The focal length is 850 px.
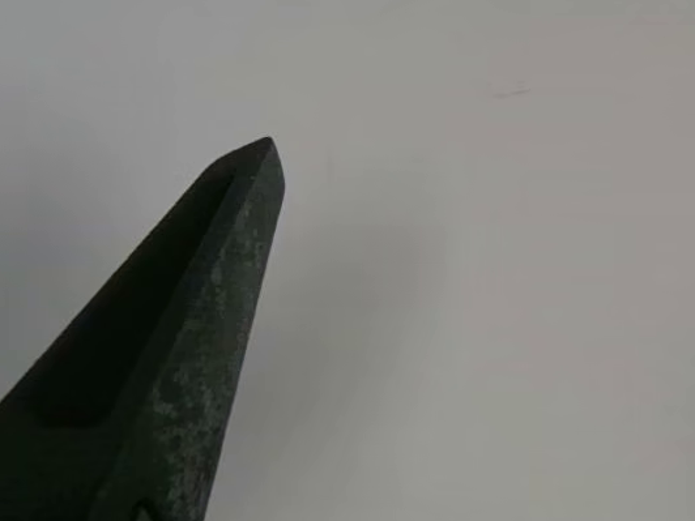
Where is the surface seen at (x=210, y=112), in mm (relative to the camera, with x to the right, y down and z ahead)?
(-49, -56, 328)

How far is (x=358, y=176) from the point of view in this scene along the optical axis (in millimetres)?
313

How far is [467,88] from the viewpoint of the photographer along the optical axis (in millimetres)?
315

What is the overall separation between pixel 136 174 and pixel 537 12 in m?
0.162

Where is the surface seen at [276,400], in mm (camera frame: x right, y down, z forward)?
(-22, 46, 297)

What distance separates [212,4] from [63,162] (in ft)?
0.266

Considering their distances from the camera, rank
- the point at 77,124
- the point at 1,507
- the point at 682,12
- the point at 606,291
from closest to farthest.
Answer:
the point at 1,507 → the point at 606,291 → the point at 682,12 → the point at 77,124

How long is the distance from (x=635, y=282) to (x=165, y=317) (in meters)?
0.227

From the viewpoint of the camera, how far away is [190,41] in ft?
1.109

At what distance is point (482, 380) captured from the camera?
28.7 centimetres

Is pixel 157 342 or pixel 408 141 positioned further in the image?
pixel 408 141

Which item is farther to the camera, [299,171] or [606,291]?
[299,171]

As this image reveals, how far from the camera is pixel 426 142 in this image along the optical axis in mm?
312

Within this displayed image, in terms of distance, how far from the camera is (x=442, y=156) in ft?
1.017

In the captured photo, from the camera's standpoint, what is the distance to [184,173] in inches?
12.73

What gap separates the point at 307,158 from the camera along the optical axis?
12.51 inches

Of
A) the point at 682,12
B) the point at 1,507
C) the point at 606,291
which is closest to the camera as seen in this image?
the point at 1,507

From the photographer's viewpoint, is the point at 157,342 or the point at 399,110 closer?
the point at 157,342

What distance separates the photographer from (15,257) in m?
0.325

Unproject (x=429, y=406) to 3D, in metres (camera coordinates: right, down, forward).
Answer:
(0.028, 0.049, 0.288)

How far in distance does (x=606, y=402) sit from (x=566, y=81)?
0.121 metres

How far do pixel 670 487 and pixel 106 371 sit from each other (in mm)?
230

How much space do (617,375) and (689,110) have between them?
10.5 centimetres
